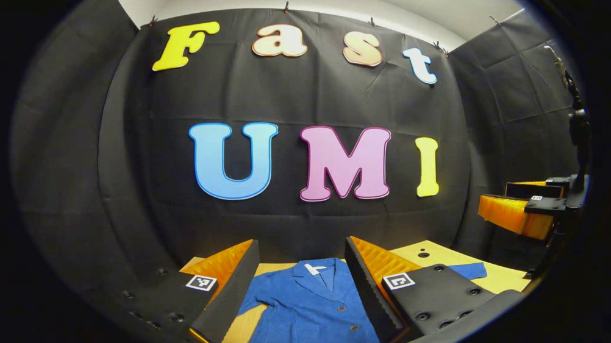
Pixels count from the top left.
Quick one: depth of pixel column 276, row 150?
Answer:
about 0.733 metres
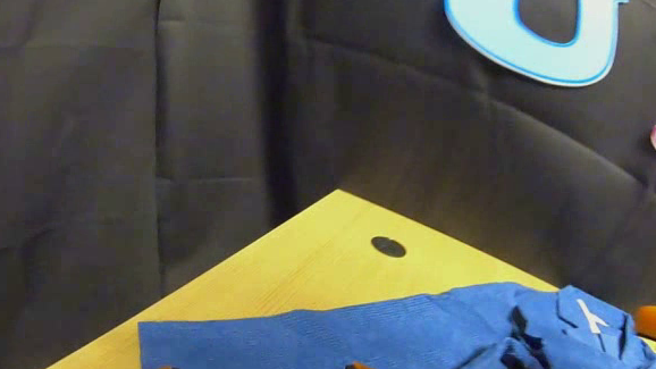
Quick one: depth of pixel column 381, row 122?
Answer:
about 0.615 metres
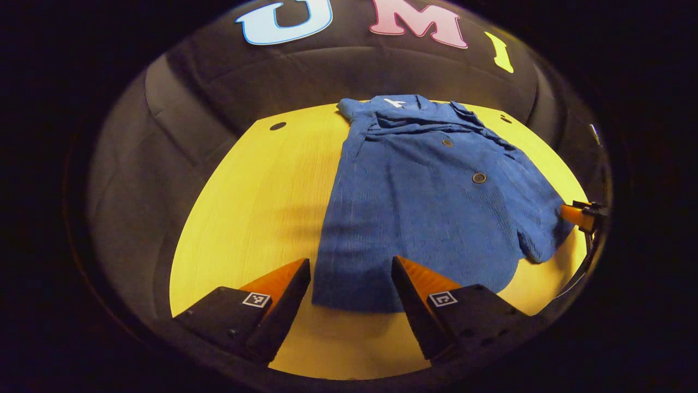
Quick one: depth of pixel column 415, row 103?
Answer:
about 0.448 metres
